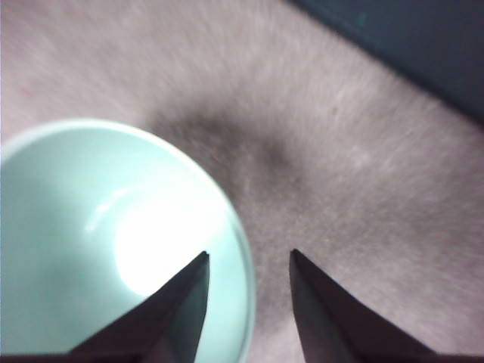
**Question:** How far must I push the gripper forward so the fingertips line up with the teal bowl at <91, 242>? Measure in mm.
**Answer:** 40 millimetres

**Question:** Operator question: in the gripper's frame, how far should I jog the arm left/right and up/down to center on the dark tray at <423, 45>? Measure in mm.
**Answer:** 74 millimetres right, 73 millimetres up

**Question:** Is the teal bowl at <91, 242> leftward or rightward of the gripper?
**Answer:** Left

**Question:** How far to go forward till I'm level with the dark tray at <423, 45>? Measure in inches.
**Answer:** 2.1 inches

